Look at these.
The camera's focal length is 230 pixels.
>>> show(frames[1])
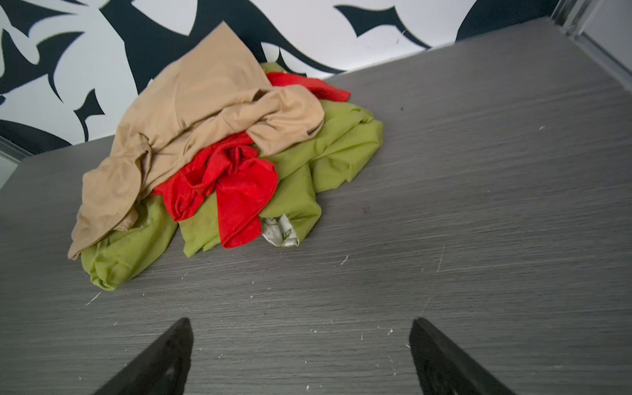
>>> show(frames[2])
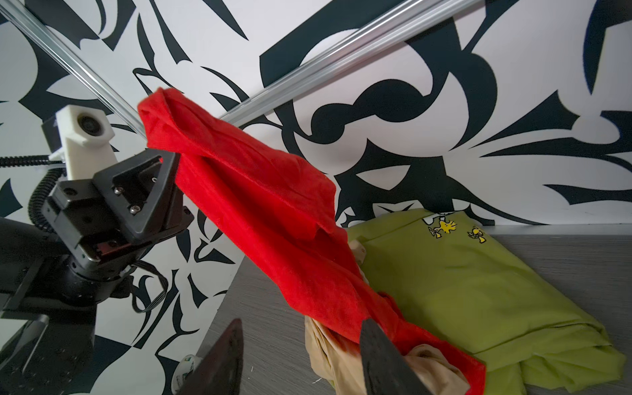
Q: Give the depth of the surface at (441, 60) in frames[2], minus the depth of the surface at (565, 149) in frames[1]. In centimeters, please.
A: 7.0 cm.
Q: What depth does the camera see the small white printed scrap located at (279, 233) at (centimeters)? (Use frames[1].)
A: About 25.3 cm.
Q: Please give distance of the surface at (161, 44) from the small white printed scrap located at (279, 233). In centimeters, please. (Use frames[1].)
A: About 40.2 cm.
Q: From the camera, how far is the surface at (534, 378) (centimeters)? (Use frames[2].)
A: About 31.3 cm.
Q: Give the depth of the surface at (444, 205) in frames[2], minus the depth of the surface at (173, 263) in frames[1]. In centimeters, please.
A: 21.0 cm.
